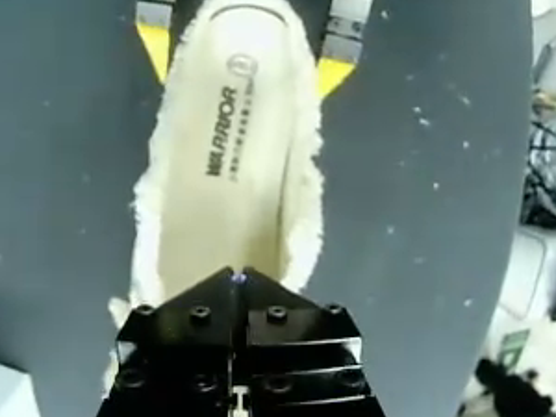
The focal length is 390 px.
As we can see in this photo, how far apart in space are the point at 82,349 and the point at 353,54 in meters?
0.27

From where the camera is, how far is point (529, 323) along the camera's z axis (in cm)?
128.4

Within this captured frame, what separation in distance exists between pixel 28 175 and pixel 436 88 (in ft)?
0.94

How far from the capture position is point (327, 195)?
0.833 ft

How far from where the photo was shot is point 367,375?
0.964ft

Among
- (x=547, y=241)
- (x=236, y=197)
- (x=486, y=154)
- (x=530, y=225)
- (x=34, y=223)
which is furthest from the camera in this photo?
(x=530, y=225)

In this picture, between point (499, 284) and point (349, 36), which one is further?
point (499, 284)

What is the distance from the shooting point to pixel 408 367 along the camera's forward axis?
0.30 meters

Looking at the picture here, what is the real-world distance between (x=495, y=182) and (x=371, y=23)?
0.15 m

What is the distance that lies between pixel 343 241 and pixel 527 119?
0.18m

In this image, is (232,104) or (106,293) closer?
(232,104)

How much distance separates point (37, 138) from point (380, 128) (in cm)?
22.8

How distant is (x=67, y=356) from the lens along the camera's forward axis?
0.26 metres

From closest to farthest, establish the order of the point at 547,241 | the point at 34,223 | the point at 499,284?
the point at 34,223
the point at 499,284
the point at 547,241

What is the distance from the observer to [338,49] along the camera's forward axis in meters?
0.19

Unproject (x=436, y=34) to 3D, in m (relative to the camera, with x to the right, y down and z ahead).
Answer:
(0.115, -0.117, 0.241)

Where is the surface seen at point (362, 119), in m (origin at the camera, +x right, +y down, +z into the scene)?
(0.055, -0.056, 0.246)

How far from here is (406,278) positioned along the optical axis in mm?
277

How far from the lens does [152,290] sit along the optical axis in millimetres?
150

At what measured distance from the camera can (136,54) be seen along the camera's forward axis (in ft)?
0.72

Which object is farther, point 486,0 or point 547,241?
point 547,241

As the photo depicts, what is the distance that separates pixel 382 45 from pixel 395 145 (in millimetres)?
67

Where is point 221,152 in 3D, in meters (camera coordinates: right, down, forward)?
(-0.031, -0.030, 0.209)
